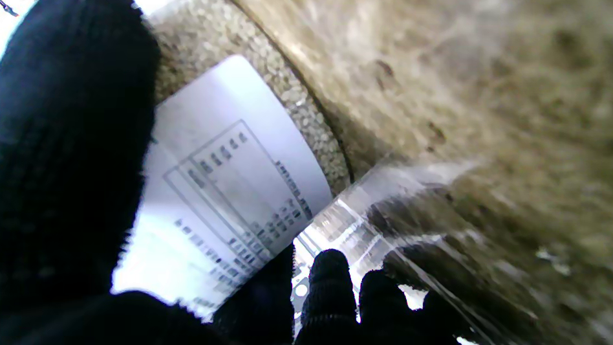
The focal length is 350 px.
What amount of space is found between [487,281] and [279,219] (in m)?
0.05

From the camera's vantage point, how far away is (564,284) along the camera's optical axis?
0.181 ft

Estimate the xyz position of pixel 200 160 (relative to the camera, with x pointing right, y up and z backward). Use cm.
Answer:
(-2.3, 0.3, -7.6)

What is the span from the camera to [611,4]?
26mm

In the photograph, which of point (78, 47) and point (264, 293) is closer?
point (78, 47)

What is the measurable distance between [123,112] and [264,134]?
0.03 meters

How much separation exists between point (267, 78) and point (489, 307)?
7.8 centimetres

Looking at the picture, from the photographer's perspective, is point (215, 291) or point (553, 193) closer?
point (553, 193)

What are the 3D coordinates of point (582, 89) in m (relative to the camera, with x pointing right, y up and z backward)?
(0.026, 0.008, -0.032)

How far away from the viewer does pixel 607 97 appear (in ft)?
0.10

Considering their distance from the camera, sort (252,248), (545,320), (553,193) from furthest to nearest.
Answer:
(252,248) → (545,320) → (553,193)

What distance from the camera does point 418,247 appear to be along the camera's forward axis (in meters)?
0.10

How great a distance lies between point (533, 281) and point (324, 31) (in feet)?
0.19

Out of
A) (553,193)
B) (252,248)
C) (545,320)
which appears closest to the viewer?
(553,193)

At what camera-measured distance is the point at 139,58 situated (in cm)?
6.7

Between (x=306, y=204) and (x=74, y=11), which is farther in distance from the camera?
(x=306, y=204)

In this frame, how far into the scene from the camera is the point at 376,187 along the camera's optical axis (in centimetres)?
9.5

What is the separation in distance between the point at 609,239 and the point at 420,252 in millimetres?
64

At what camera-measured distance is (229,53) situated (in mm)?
78

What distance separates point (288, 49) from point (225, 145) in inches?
1.04

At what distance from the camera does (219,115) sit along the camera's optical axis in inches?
3.03

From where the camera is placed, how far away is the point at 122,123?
6.2cm

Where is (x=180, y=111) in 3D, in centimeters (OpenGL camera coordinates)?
(-2.7, 1.3, -7.5)
